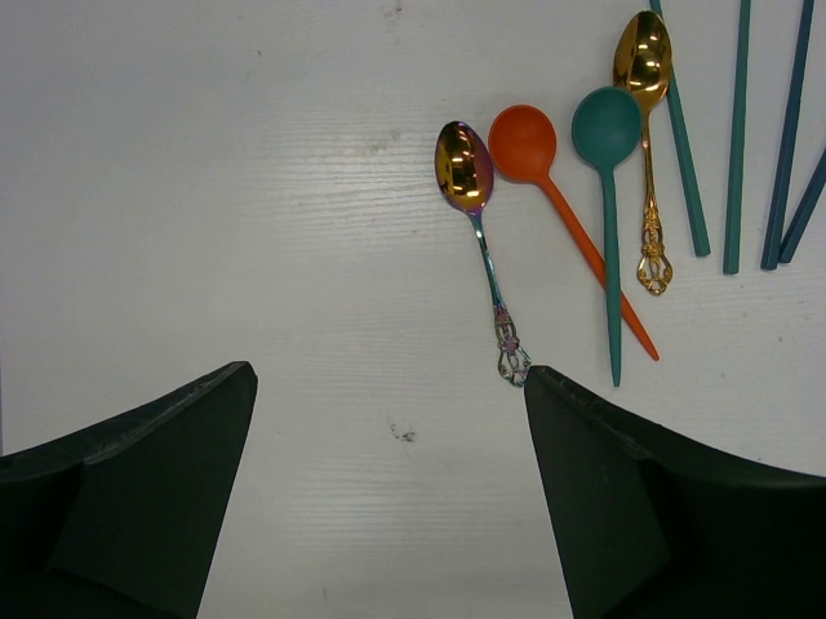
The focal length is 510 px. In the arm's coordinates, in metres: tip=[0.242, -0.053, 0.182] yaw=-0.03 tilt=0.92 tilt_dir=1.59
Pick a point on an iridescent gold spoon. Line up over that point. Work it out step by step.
Iridescent gold spoon: pixel (462, 160)
Going straight down, the gripper lands at: (418, 356)
Error right in the picture: about 0.027 m
Error up in the picture: about 0.115 m
Picture right, in the arm's axes = (cos(yaw), sin(yaw)) = (cos(-0.03), sin(-0.03)) = (1.000, -0.030)
Picture up, in the arm's axes = (-sin(yaw), cos(yaw)) = (0.030, 1.000)
Move = error right * picture right + error up * picture up = 0.027 * (1.000, -0.030) + 0.115 * (0.030, 1.000) = (0.030, 0.114) m
Goal = tip + move = (0.242, -0.053) + (0.030, 0.114) = (0.272, 0.061) m
Length of the move = sqrt(0.030^2 + 0.114^2) = 0.118 m
Lined up before the move (within 0.02 m)? 0.118 >= 0.02, so no
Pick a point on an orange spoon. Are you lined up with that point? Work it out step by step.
Orange spoon: pixel (523, 136)
Going straight down, the gripper lands at: (418, 356)
Error right in the picture: about 0.063 m
Error up in the picture: about 0.130 m
Picture right, in the arm's axes = (cos(yaw), sin(yaw)) = (cos(-0.03), sin(-0.03)) = (1.000, -0.030)
Picture up, in the arm's axes = (-sin(yaw), cos(yaw)) = (0.030, 1.000)
Move = error right * picture right + error up * picture up = 0.063 * (1.000, -0.030) + 0.130 * (0.030, 1.000) = (0.067, 0.128) m
Goal = tip + move = (0.242, -0.053) + (0.067, 0.128) = (0.309, 0.075) m
Length of the move = sqrt(0.067^2 + 0.128^2) = 0.144 m
Lined up (within 0.02 m)? 0.144 >= 0.02, so no
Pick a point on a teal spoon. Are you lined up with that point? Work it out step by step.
Teal spoon: pixel (607, 128)
Going straight down, the gripper lands at: (418, 356)
Error right in the picture: about 0.112 m
Error up in the picture: about 0.135 m
Picture right, in the arm's axes = (cos(yaw), sin(yaw)) = (cos(-0.03), sin(-0.03)) = (1.000, -0.030)
Picture up, in the arm's axes = (-sin(yaw), cos(yaw)) = (0.030, 1.000)
Move = error right * picture right + error up * picture up = 0.112 * (1.000, -0.030) + 0.135 * (0.030, 1.000) = (0.116, 0.132) m
Goal = tip + move = (0.242, -0.053) + (0.116, 0.132) = (0.358, 0.079) m
Length of the move = sqrt(0.116^2 + 0.132^2) = 0.176 m
Lined up (within 0.02 m)? 0.176 >= 0.02, so no
